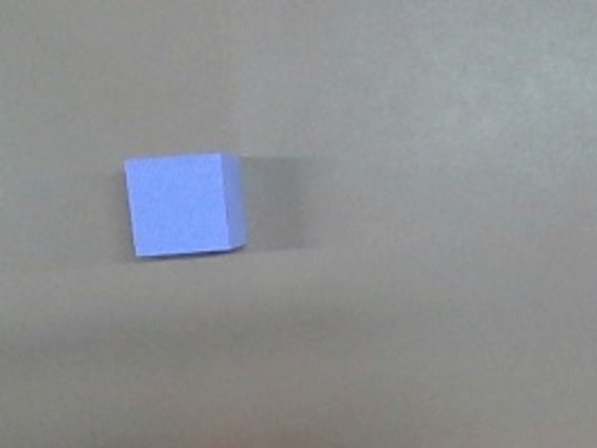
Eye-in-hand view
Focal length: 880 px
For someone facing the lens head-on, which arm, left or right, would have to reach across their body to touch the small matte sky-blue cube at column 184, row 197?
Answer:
left
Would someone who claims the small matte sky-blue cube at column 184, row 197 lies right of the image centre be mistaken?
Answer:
yes
